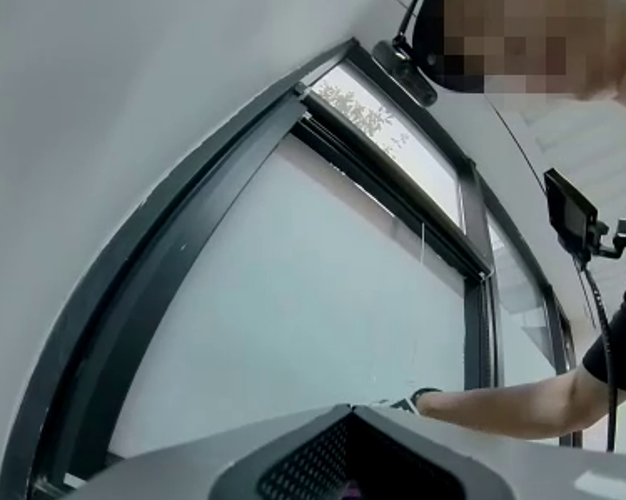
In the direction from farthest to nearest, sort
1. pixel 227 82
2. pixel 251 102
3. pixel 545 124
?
pixel 545 124
pixel 251 102
pixel 227 82

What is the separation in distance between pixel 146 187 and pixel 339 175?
1.558 feet

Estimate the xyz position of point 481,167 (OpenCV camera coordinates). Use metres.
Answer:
(1.064, -0.574, 1.401)

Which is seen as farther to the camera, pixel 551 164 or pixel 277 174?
pixel 551 164

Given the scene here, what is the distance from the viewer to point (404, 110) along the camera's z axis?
48.79 inches

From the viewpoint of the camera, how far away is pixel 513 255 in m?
1.688

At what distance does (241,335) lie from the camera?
0.378 meters

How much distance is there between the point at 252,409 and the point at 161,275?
0.764 ft

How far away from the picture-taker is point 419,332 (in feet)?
1.967

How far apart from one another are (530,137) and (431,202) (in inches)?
47.95

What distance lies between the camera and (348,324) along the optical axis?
492mm

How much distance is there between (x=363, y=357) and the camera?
47.7 cm

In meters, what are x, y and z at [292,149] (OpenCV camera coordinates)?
(-0.052, -0.246, 0.610)

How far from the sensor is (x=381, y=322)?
54.2cm

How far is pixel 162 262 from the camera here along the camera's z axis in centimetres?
29.0

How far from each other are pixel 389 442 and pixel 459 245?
80.6 centimetres

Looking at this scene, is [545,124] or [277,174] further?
[545,124]

